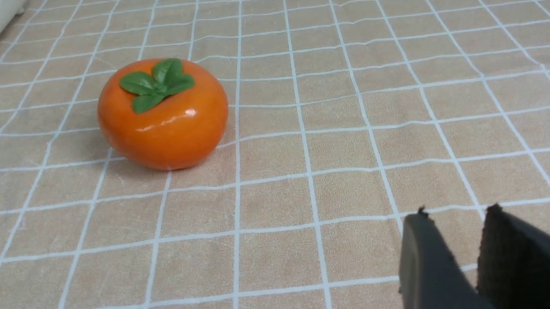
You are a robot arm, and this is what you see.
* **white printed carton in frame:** 0
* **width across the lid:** No lid in view
* **the persimmon z-depth:** 11in
